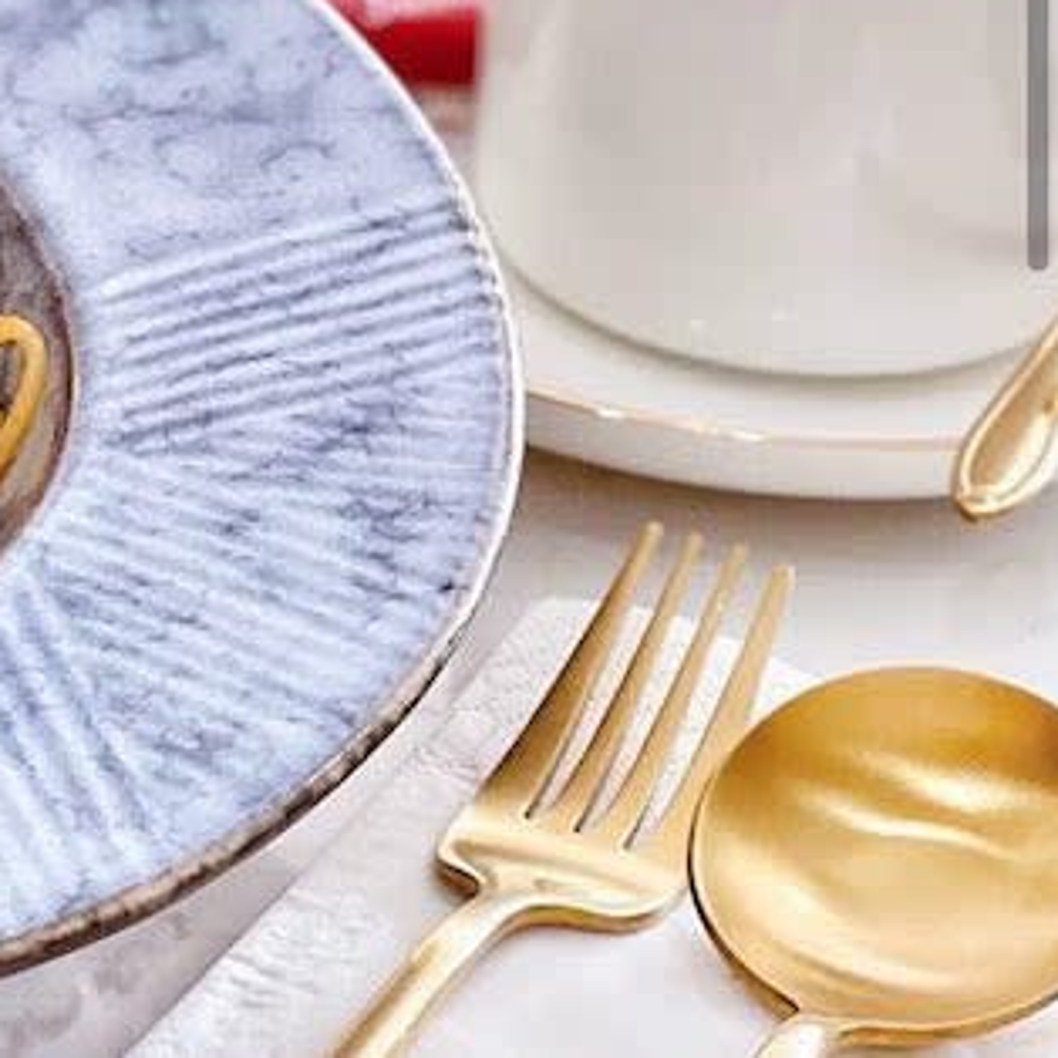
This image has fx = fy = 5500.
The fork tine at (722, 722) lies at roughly 0.712 m from the camera.
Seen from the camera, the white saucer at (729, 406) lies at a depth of 0.787 m.
